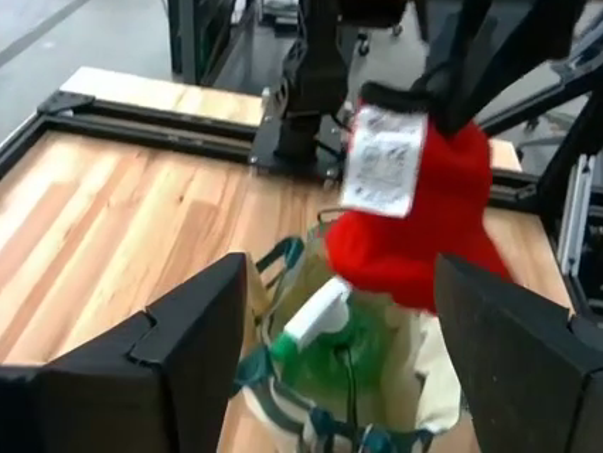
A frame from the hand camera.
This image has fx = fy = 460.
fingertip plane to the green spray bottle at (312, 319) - 0.166m.
